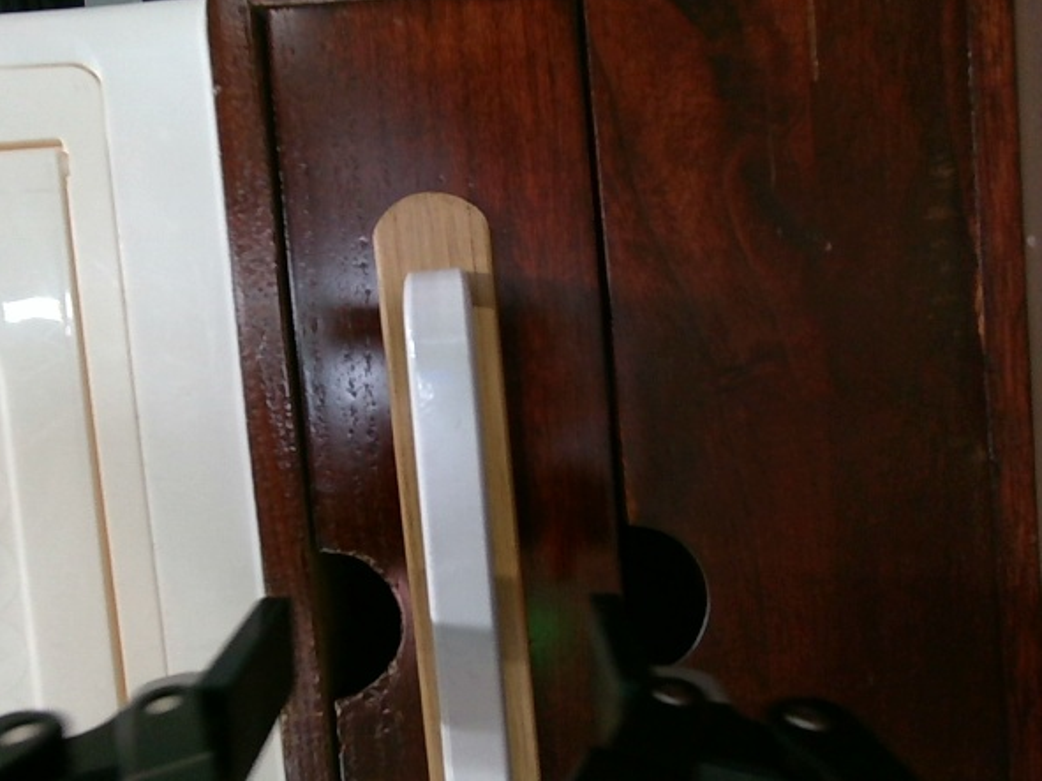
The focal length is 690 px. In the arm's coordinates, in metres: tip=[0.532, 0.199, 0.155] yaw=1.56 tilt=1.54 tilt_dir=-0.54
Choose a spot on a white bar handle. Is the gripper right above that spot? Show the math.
White bar handle: at (452, 535)
Where the gripper would land: (500, 580)
Gap right in the image ≈ -0.009 m
Gap up in the image ≈ 0.021 m
Image right, in the arm's axes = (cos(yaw), sin(yaw)) = (cos(1.56), sin(1.56)) = (0.011, 1.000)
Image up, in the arm's axes = (-sin(yaw), cos(yaw)) = (-1.000, 0.011)
Move = gap right × image right + gap up × image up = -0.009 × (0.011, 1.000) + 0.021 × (-1.000, 0.011) = (-0.021, -0.009) m
New position = tip + move = (0.532, 0.199) + (-0.021, -0.009) = (0.511, 0.190) m
Distance to move = √((-0.021)² + (-0.009)²) = 0.023 m
Lined up (within 0.02 m)? 0.023 ≥ 0.02, so no
